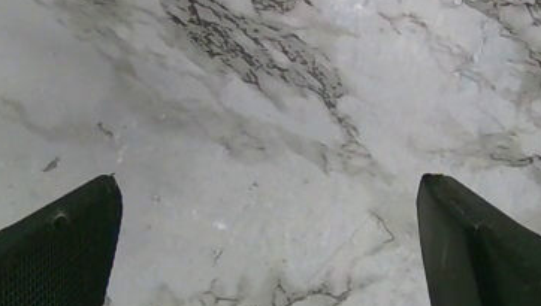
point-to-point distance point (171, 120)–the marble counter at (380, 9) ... 8 centimeters
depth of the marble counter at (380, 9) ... 22 centimeters
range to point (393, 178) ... 24 centimeters
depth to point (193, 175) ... 22 centimeters
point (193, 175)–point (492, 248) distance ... 14 centimeters
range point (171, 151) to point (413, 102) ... 9 centimeters
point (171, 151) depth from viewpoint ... 22 centimeters
